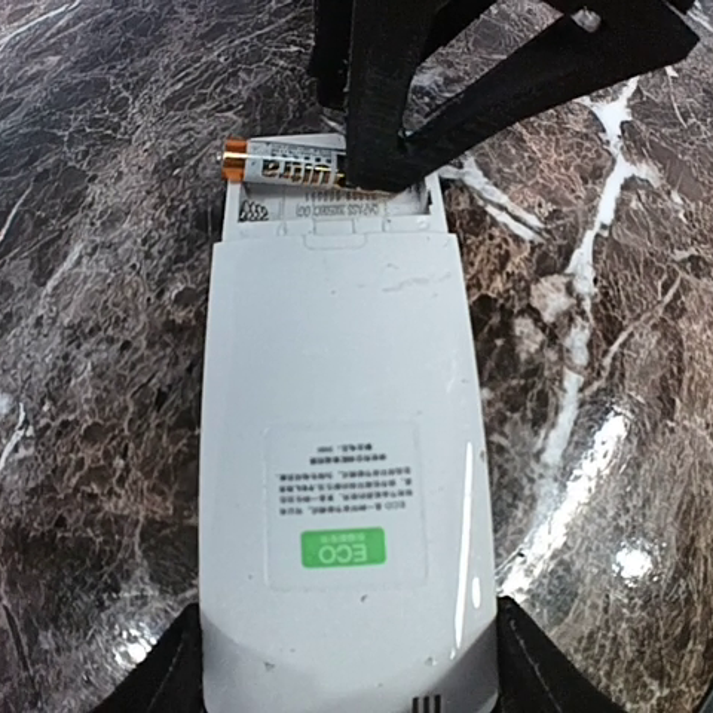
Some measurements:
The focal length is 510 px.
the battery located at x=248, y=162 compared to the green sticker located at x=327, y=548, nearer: green sticker
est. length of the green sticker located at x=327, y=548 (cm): 1.5
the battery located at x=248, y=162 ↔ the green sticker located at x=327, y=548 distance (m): 0.086
